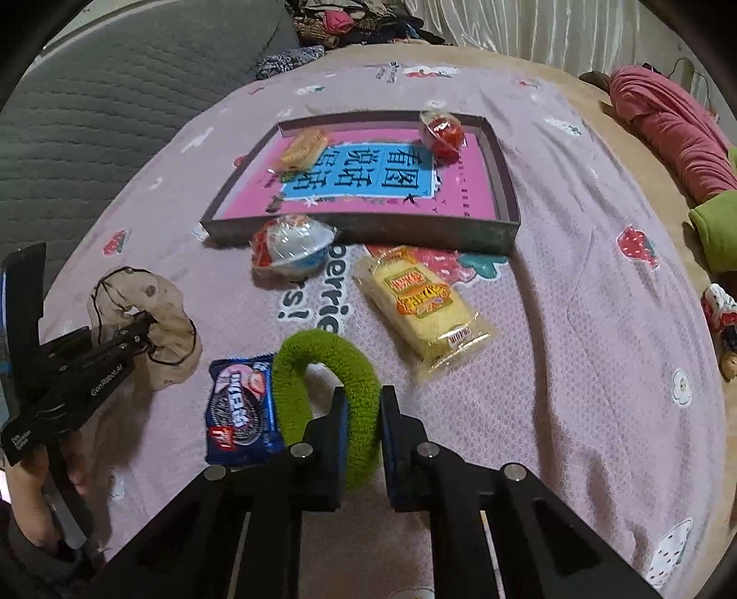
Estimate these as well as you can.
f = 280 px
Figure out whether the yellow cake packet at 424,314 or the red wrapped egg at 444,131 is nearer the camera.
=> The yellow cake packet.
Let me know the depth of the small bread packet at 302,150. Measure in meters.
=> 0.285 m.
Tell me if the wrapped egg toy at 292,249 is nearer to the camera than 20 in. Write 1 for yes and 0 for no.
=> 1
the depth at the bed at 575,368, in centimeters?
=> 15.2 cm.
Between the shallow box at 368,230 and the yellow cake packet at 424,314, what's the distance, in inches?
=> 4.0 in.
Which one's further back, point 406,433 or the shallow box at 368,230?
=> The shallow box at 368,230.
